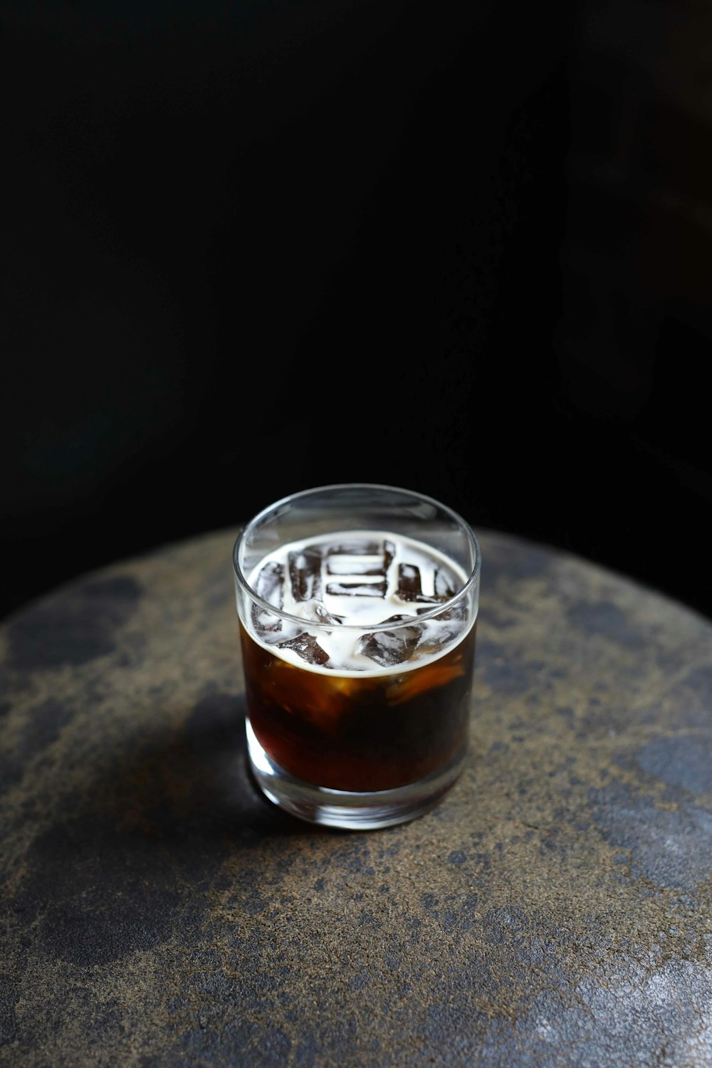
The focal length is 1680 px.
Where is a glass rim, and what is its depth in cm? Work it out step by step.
Position in the image: (359, 625)
Endpoints: (233, 557), (480, 561)
Size in the image = √((480 - 233)² + (561 - 557)²) = 247 px
Real size ≈ 8.2 cm
Depth = focal length × real size / size in the image = 1680 × 8.2 / 247 = 55.8 cm
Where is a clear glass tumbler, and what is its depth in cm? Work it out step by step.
Position in the image: (357, 649)
Endpoints: (357, 483), (357, 826)
Size in the image = 826 - 483 = 343 px
Real size ≈ 11.8 cm
Depth = focal length × real size / size in the image = 1680 × 11.8 / 343 = 57.8 cm
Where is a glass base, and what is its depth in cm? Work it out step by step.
Position in the image: (348, 800)
Endpoints: (258, 785), (436, 802)
Size in the image = √((436 - 258)² + (802 - 785)²) = 179 px
Real size ≈ 6.2 cm
Depth = focal length × real size / size in the image = 1680 × 6.2 / 179 = 58.2 cm
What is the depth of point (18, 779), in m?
0.610
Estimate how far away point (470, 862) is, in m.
0.574
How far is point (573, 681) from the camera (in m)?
0.652
